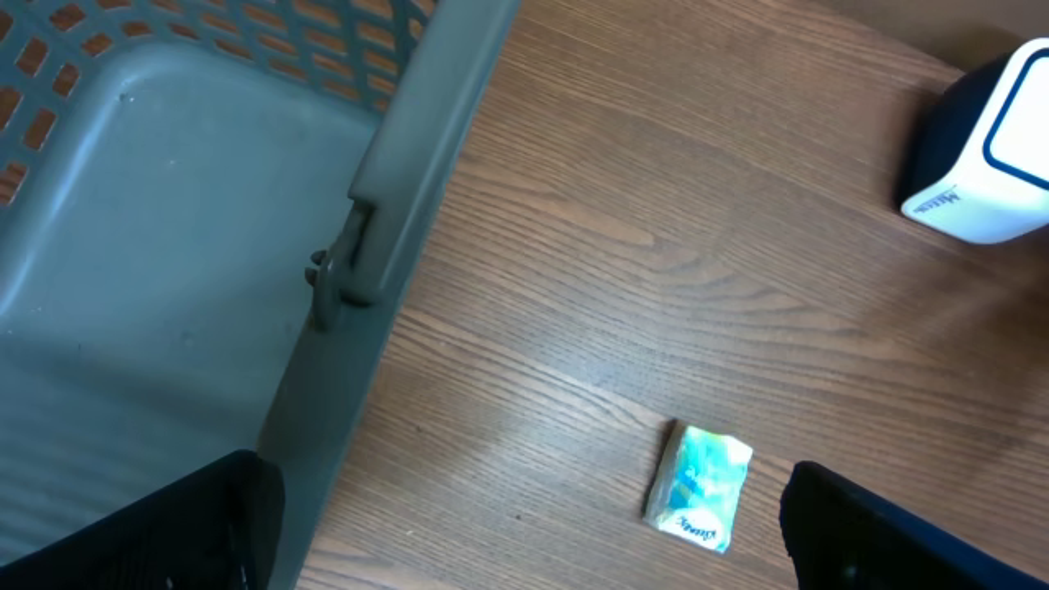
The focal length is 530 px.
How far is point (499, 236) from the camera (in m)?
0.392
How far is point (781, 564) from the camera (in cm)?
38.3
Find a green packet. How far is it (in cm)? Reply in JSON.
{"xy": [700, 476], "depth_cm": 35.2}
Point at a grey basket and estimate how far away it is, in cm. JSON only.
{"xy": [202, 113], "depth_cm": 37.8}
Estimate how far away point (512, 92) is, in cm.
40.9
